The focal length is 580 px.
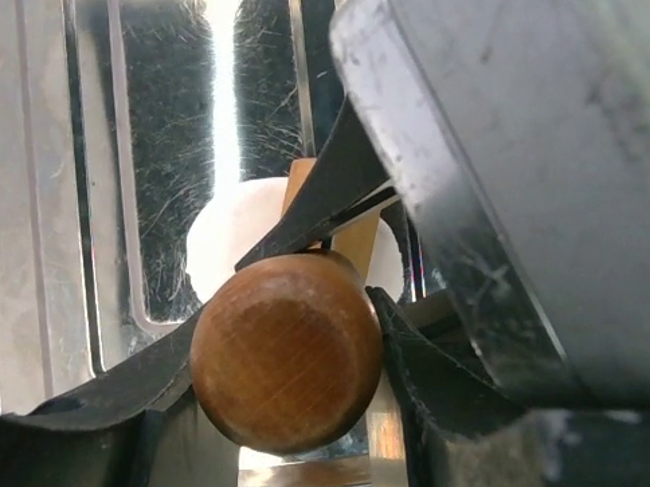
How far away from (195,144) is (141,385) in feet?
0.660

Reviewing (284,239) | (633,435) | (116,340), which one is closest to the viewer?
(633,435)

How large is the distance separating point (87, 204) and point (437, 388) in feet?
0.746

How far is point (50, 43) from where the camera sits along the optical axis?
0.889ft

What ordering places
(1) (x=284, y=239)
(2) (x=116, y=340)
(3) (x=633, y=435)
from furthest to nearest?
(2) (x=116, y=340) → (1) (x=284, y=239) → (3) (x=633, y=435)

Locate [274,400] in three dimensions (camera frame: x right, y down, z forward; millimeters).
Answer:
(-8, 25, 92)

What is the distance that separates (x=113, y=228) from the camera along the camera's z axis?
0.880ft

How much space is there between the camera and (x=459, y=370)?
91 millimetres

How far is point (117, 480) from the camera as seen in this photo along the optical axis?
0.061 meters

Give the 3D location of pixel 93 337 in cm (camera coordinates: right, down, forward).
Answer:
(-10.6, 4.3, 26.6)

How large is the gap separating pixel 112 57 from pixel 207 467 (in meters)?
0.226

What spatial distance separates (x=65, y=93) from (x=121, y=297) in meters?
0.099

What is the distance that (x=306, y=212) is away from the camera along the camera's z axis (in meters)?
0.150

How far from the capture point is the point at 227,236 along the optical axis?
268 mm

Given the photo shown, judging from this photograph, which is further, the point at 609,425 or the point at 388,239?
the point at 388,239

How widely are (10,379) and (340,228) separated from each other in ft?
0.656

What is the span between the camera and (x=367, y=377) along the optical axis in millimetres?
95

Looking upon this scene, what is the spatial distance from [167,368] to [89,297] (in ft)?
0.638

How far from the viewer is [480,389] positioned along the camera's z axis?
0.269 ft

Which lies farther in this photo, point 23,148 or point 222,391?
point 23,148

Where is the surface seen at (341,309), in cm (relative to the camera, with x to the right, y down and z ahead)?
(0.3, 1.1, 9.4)

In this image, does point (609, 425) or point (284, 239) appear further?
point (284, 239)

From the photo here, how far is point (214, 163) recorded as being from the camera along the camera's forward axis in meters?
0.270
